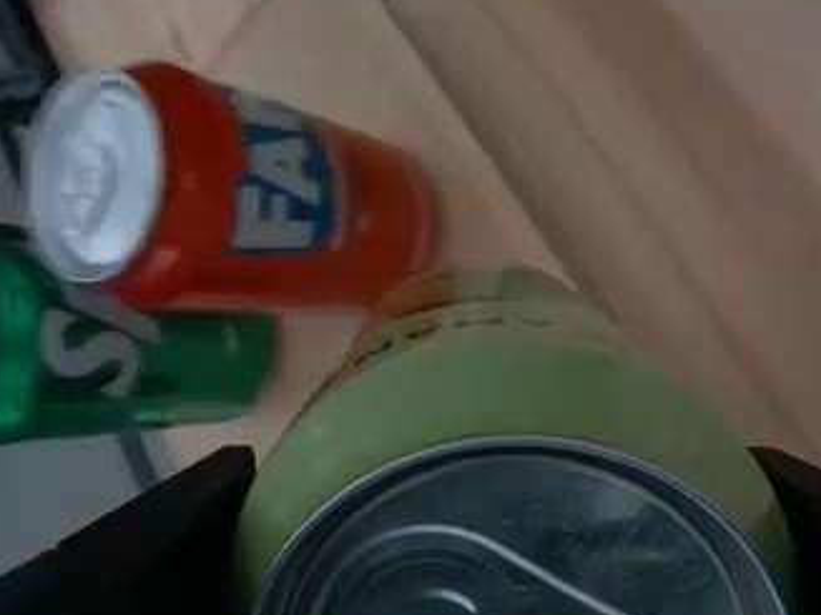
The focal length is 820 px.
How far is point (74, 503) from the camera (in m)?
1.956
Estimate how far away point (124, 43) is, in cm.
45.7
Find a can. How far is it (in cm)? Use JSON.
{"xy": [212, 202], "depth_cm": 19.8}
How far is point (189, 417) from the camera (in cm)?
30.4
